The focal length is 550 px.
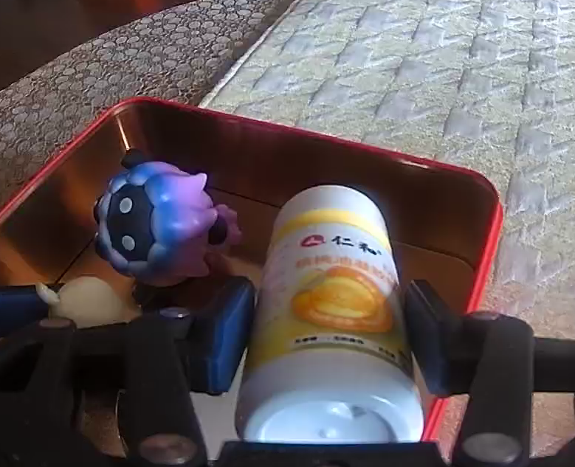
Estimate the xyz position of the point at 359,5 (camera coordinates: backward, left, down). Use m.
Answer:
(-0.398, -0.055, -0.176)

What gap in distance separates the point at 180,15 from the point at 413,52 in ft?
0.721

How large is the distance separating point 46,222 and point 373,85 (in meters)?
0.218

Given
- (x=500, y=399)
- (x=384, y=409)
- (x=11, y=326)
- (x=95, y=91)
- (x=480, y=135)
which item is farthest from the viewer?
(x=95, y=91)

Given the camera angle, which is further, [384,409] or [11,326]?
[11,326]

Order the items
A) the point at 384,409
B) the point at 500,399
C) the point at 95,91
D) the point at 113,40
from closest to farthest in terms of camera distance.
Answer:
the point at 500,399
the point at 384,409
the point at 95,91
the point at 113,40

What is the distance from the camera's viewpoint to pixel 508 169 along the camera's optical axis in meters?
0.279

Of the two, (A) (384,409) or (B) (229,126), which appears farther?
(B) (229,126)

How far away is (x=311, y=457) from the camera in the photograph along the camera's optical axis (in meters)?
0.059

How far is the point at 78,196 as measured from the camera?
0.812 feet

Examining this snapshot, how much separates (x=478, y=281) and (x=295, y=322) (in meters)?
0.073

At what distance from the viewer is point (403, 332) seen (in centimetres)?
11.7

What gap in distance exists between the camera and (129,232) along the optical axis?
0.696 ft

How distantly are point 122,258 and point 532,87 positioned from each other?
0.270 metres

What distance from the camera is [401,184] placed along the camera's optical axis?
8.33 inches

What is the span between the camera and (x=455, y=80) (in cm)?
33.9

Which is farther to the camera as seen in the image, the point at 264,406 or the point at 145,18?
the point at 145,18

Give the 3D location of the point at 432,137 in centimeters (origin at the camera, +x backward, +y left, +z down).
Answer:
(-30.3, -8.2, -5.4)

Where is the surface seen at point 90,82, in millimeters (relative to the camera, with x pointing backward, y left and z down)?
(-399, 156, -113)

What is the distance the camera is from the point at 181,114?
0.243 metres

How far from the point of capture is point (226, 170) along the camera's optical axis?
0.257 metres

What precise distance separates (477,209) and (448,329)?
10.8 centimetres

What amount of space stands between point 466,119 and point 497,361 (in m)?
0.258
